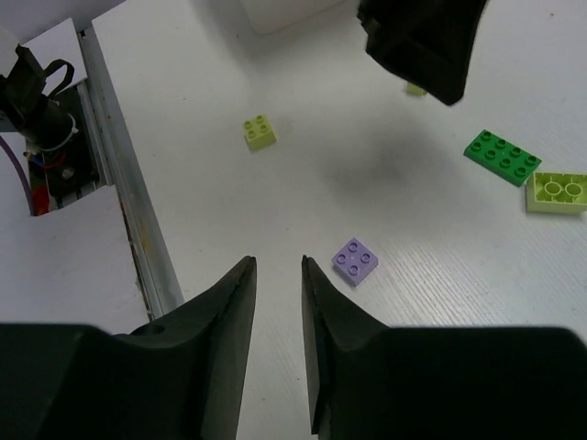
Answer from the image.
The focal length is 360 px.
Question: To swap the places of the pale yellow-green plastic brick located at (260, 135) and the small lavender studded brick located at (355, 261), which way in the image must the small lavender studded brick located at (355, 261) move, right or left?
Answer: left

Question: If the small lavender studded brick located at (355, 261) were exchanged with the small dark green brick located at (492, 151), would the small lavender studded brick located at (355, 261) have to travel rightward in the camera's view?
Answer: yes

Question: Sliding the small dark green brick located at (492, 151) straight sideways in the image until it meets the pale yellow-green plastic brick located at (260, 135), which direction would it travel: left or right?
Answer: left

